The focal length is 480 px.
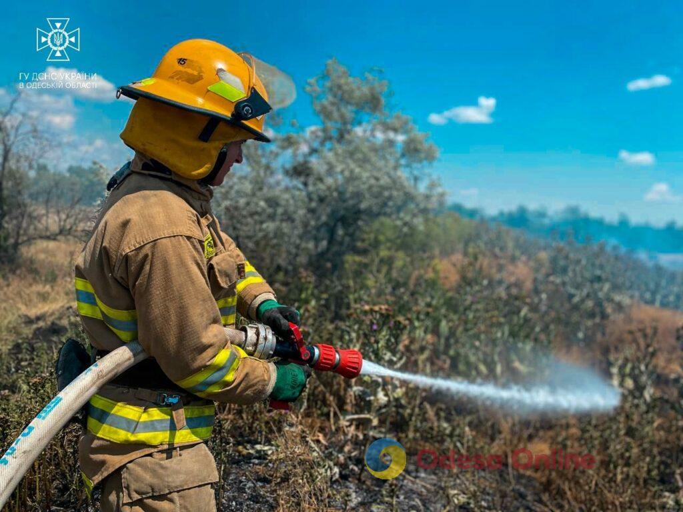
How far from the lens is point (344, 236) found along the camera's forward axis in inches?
375

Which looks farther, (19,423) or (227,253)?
(19,423)

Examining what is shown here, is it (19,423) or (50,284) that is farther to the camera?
(50,284)

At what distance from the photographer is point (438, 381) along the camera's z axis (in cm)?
334

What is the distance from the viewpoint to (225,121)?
5.15ft

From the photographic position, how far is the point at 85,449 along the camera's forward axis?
152cm

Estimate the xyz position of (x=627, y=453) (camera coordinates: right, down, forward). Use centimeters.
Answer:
(232, 160, 386)

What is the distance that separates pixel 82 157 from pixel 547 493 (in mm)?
5693

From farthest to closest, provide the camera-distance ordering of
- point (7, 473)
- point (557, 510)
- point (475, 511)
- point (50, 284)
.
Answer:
1. point (50, 284)
2. point (557, 510)
3. point (475, 511)
4. point (7, 473)

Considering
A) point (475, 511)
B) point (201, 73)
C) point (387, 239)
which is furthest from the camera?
point (387, 239)

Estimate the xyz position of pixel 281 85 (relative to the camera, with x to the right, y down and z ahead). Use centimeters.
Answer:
(-27, -77, 215)

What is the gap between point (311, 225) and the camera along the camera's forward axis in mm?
9055

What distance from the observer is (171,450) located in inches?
59.2

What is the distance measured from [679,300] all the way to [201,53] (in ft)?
70.3

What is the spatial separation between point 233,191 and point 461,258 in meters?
8.34

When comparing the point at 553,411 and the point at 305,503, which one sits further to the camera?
the point at 553,411

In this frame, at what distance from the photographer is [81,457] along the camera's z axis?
1.53 m

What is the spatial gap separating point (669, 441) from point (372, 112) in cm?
897

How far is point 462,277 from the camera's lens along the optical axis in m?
6.88

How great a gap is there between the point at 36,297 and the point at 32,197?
7.62 feet

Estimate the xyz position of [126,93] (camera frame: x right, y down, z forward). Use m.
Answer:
(-0.70, -0.53, 1.54)

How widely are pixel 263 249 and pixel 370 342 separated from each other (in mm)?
4053

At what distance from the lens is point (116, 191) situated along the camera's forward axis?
158 cm
